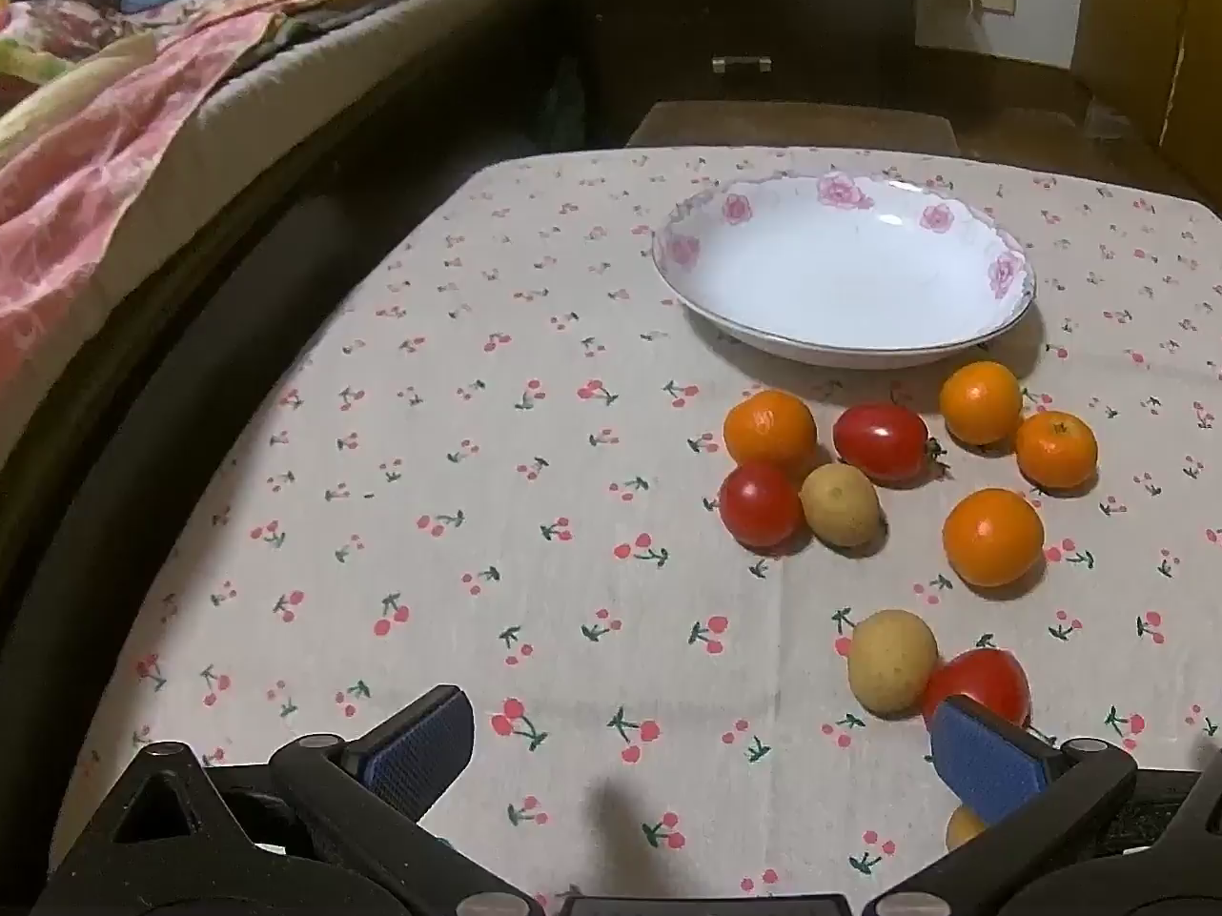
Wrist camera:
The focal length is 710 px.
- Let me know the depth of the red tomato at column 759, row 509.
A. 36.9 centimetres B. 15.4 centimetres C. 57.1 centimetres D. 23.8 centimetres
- D. 23.8 centimetres
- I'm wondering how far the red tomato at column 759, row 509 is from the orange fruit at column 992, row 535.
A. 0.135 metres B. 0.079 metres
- B. 0.079 metres
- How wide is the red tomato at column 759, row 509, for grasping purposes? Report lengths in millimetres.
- 27 millimetres
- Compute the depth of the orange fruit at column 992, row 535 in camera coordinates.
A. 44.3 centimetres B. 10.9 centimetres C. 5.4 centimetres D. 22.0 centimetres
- D. 22.0 centimetres
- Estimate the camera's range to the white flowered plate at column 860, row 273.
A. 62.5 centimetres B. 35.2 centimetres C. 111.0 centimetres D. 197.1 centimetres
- B. 35.2 centimetres
